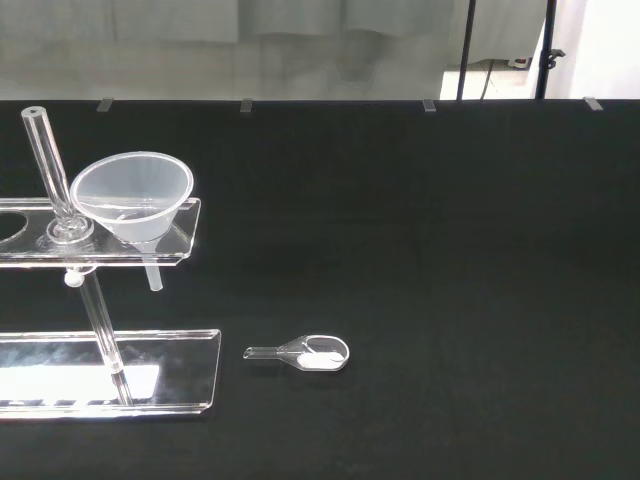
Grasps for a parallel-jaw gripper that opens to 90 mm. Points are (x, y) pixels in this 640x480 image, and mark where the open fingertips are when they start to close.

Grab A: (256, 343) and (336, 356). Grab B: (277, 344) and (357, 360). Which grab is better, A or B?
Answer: B

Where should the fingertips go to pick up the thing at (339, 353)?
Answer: [[276, 345], [358, 357]]

